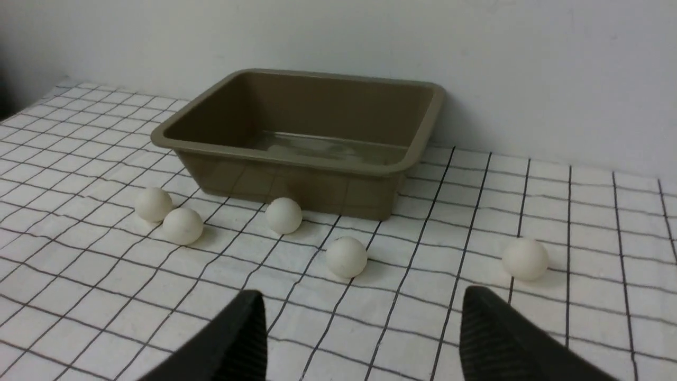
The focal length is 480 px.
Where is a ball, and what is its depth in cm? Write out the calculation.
Position in the image: (525, 254)
Endpoints: (521, 280), (529, 239)
Span in the image = √((529 - 521)² + (280 - 239)²) = 42 px
True span ≈ 3.8 cm
Depth = focal length · true span / span in the image = 480 · 3.8 / 42 = 43.4 cm
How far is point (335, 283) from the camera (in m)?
0.462
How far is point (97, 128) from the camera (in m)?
0.781
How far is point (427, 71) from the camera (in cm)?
61.9
